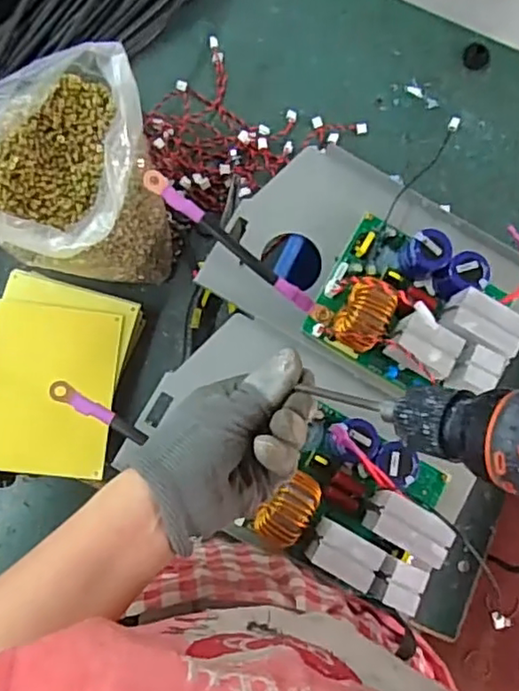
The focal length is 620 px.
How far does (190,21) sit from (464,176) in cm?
33.0

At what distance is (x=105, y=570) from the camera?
0.320 m

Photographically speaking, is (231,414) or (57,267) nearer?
(231,414)

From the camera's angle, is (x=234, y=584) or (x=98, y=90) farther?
(x=98, y=90)

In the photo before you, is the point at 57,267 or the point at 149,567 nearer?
the point at 149,567

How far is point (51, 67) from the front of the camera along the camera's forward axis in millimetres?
492

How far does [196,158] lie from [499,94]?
340 mm

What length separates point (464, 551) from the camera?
2.001 ft

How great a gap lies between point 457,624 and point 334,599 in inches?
9.74

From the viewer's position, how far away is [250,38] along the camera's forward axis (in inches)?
25.99

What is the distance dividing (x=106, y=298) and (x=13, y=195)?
0.399 feet

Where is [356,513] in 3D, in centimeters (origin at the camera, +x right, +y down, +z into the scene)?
(7.7, 13.4, 49.9)

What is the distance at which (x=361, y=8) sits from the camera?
2.225ft

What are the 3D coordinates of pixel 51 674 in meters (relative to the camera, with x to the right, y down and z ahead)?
(-0.066, 0.105, 0.197)

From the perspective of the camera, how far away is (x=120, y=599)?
32.0 cm

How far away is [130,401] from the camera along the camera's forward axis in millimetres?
597

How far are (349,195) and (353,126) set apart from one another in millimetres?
141

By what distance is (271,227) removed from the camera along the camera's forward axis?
558mm

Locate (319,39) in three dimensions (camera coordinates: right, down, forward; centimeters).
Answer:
(6.4, -32.7, 67.0)

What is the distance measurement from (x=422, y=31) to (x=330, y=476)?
1.620 ft

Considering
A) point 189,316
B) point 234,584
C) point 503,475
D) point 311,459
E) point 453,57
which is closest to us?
point 503,475

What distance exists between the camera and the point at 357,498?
1.648ft

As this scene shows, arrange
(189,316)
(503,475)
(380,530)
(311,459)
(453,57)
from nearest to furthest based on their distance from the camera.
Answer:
(503,475) → (380,530) → (311,459) → (189,316) → (453,57)
